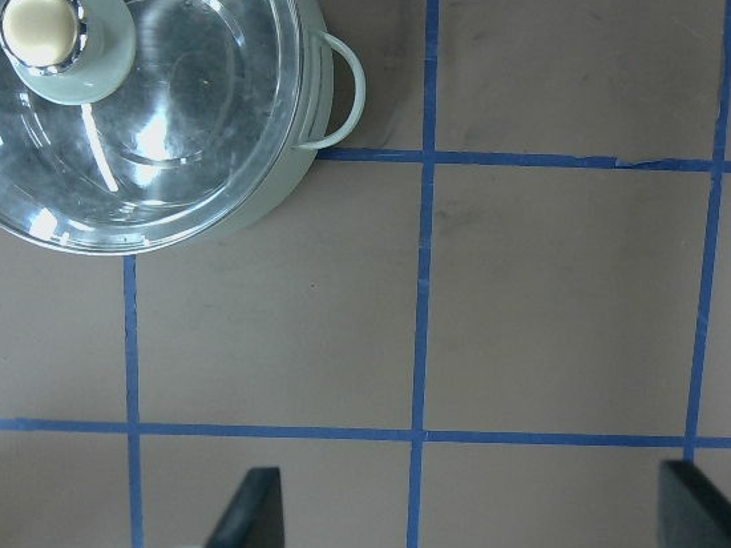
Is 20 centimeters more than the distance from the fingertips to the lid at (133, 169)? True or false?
False.
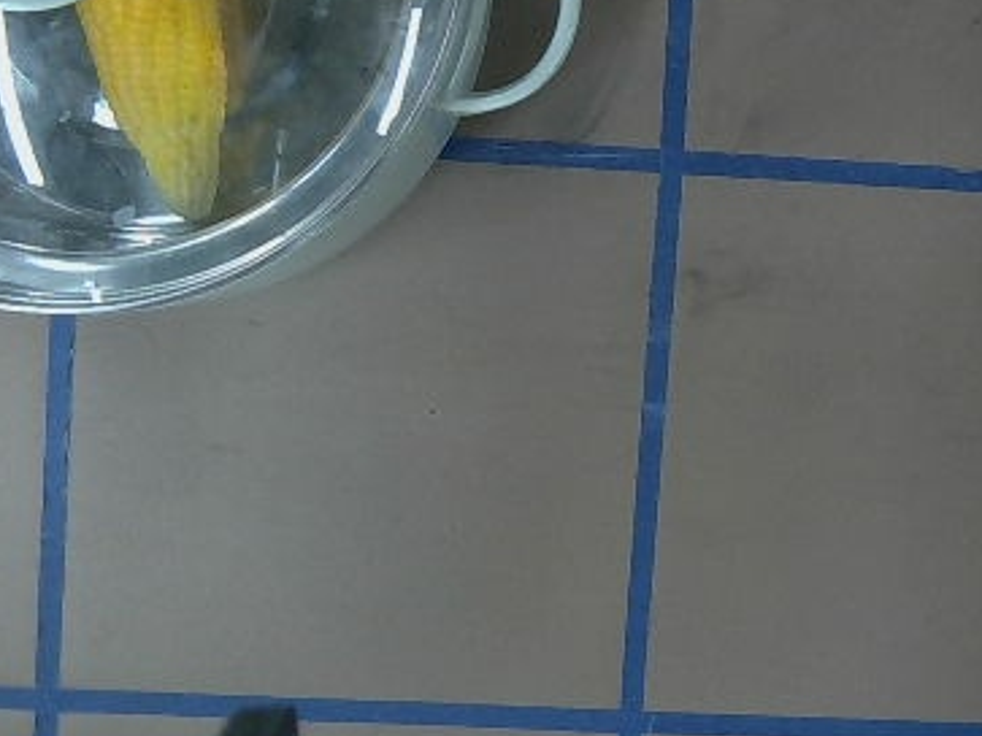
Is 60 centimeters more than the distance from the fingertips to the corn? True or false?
True.
